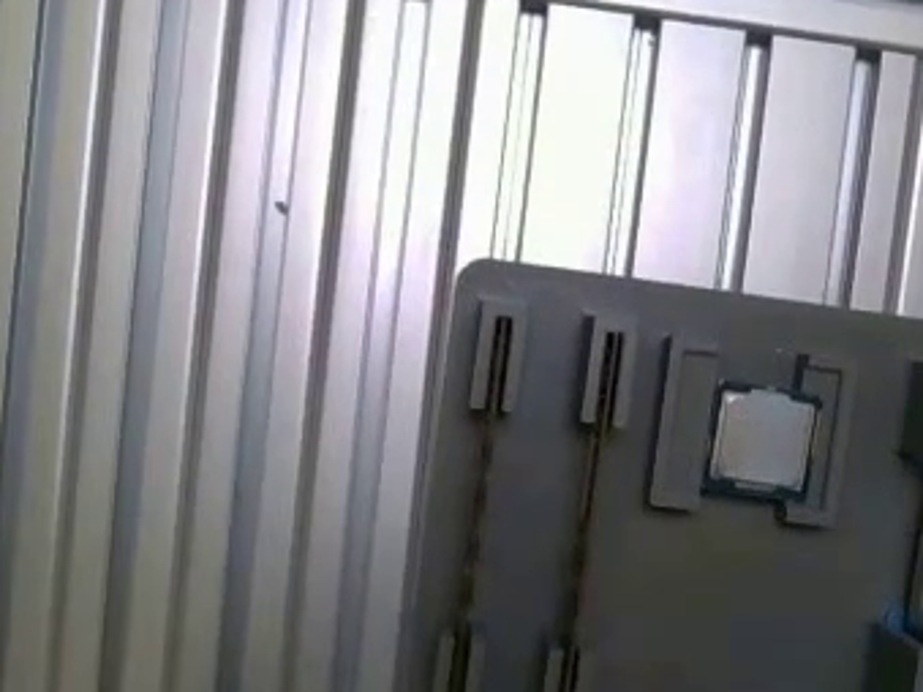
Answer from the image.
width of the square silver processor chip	3.3 cm
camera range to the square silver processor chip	36.0 cm
